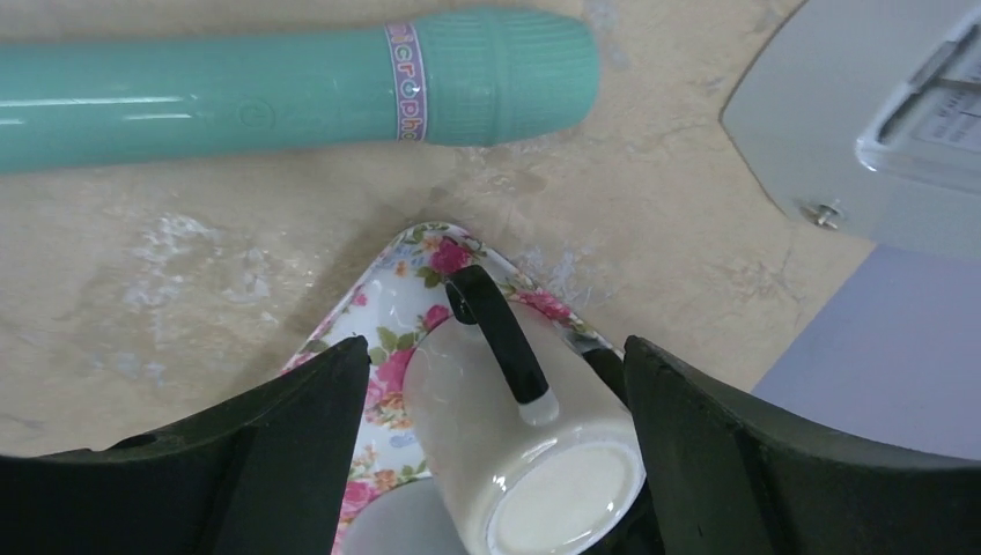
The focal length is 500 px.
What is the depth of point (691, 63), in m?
0.23
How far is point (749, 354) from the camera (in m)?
0.35
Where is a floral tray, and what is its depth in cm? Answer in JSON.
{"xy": [393, 306], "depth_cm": 22.3}
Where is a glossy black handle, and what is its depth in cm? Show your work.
Location: (478, 303)
Opposite edges: (457, 272), (539, 398)
Apparent size = sqrt((539 - 457)^2 + (398 - 272)^2) = 150 px
Actual size: about 5.8 cm
Distance = focal length * actual size / apparent size = 500 * 5.8 / 150 = 19.3 cm
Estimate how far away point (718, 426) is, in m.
0.09
